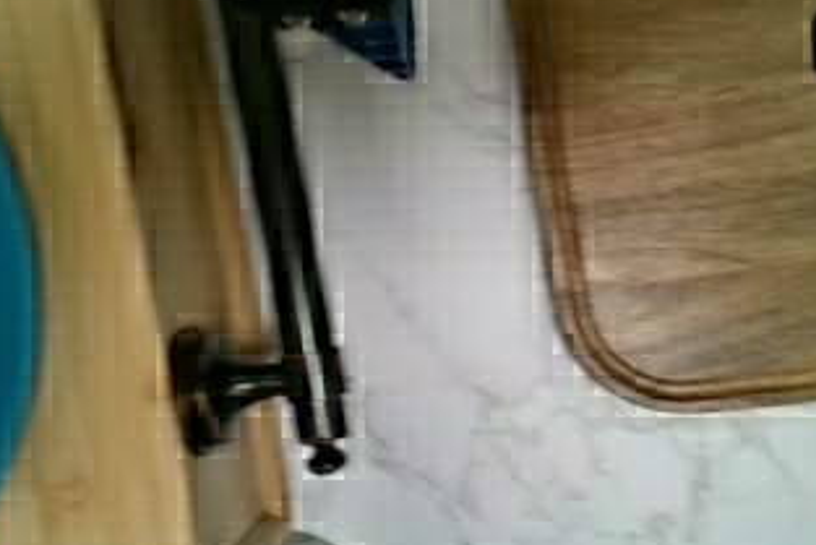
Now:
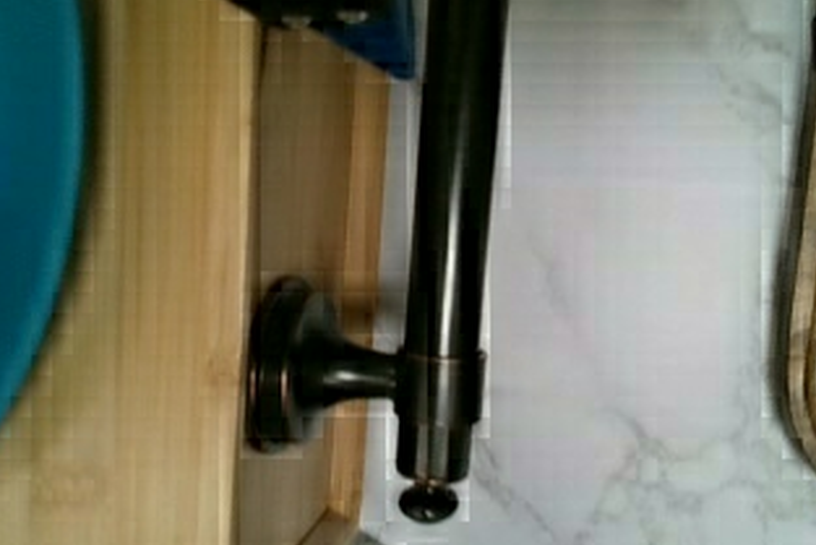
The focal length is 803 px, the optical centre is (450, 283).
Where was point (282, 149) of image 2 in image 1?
[165, 243]
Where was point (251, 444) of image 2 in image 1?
[190, 448]
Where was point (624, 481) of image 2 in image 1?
[482, 433]
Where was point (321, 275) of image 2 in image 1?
[216, 327]
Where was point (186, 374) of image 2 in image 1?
[132, 398]
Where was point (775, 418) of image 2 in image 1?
[567, 355]
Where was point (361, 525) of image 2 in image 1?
[295, 524]
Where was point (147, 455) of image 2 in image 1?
[116, 461]
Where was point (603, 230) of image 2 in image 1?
[417, 254]
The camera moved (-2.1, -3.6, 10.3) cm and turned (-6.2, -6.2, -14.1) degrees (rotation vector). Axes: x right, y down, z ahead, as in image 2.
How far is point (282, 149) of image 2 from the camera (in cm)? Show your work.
In image 1: (165, 243)
Lens distortion: small
Corrected for the turn = (165, 243) rotated by (6.2, 6.2, 14.1) degrees = (284, 101)
Shift in y = 101 - 149 = -48 px
Pixels from centre = 101 - 283 = -182 px
Depth = (focal length * move down - pixels from centre * move ahead) / shift = (803 * (-3.6) - (-182) * 10.3) / (-48) = (-2890.8 - (-1874.6)) / (-48) = -1016.2 / (-48) = 21.2 cm
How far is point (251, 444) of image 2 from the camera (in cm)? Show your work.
In image 1: (190, 448)
Lens distortion: small
Corrected for the turn = (190, 448) rotated by (6.2, 6.2, 14.1) degrees = (265, 302)
Shift in y = 302 - 444 = -142 px
Pixels from centre = 302 - 283 = 19 px
Depth = (focal length * move down - pixels from centre * move ahead) / shift = (803 * (-3.6) - 19 * 10.3) / (-142) = (-2890.8 - 195.7) / (-142) = -3086.5 / (-142) = 21.7 cm
